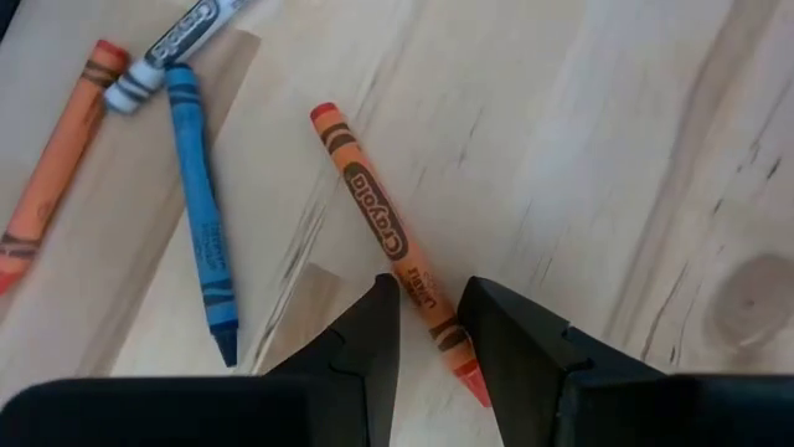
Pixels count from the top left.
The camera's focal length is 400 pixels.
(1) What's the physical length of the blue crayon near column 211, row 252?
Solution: 0.071 m.
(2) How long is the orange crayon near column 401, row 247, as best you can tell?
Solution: 0.076 m.
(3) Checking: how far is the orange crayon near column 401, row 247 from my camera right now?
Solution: 0.088 m.
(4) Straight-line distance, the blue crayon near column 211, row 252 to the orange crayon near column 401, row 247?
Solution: 0.044 m.
